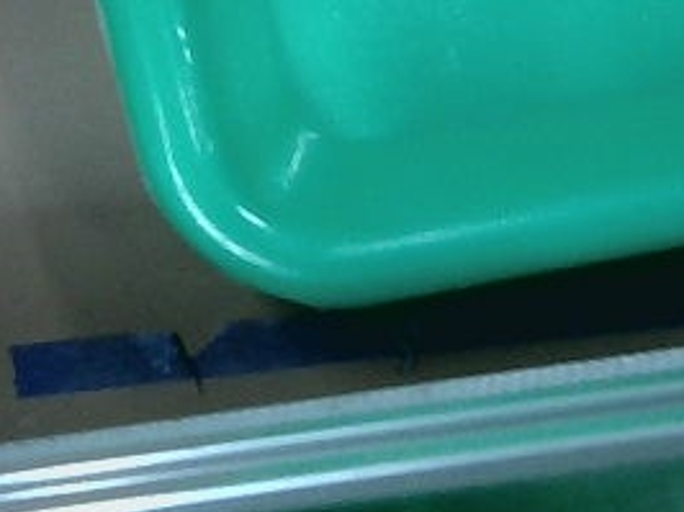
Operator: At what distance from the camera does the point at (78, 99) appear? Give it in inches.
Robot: I'd estimate 7.9 in.
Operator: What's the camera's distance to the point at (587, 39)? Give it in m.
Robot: 0.192 m.
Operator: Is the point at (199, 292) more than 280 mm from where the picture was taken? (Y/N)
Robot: N.
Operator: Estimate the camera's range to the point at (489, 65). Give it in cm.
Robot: Maybe 19.4 cm.
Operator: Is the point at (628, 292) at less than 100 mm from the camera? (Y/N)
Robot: N.
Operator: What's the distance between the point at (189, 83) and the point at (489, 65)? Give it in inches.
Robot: Roughly 2.0 in.
